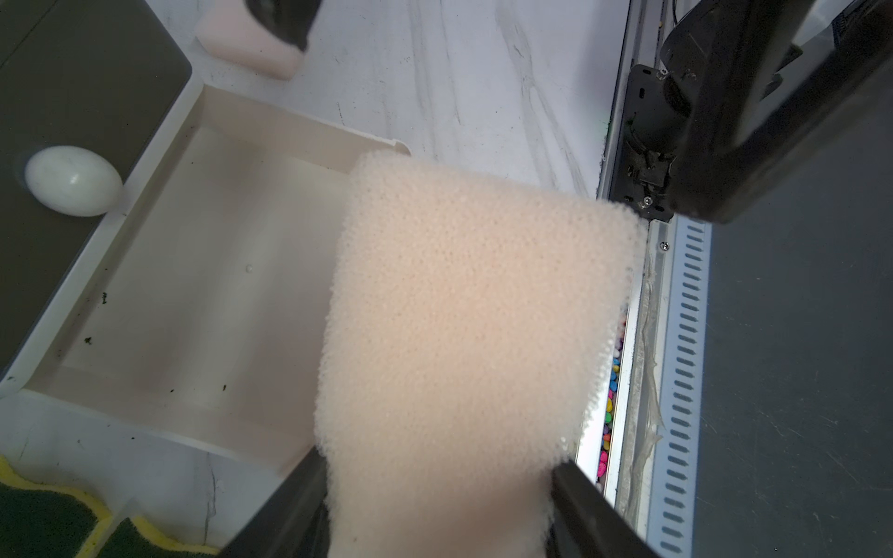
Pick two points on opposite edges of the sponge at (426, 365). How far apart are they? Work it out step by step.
Actual size ~ 6.6 cm
Opposite edges: (323, 347), (597, 397)
Apparent size = sqrt((597 - 323)**2 + (397 - 347)**2) = 279 px
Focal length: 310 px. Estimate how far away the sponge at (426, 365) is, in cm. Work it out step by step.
Depth = focal length * actual size / apparent size = 310 * 6.6 / 279 = 7.3 cm
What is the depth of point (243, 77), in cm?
37.3
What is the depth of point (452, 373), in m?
0.072
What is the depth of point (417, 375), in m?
0.072
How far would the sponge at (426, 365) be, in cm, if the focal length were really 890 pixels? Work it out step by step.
Depth = focal length * actual size / apparent size = 890 * 6.6 / 279 = 21.1 cm
